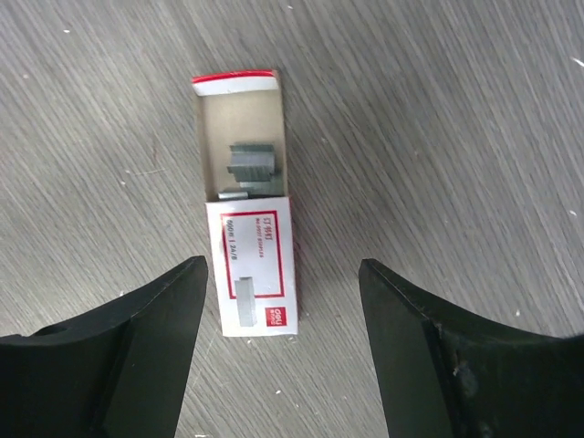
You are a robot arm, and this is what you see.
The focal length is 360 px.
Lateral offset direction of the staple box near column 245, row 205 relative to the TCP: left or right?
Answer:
left
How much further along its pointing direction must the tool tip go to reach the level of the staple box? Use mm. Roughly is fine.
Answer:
28
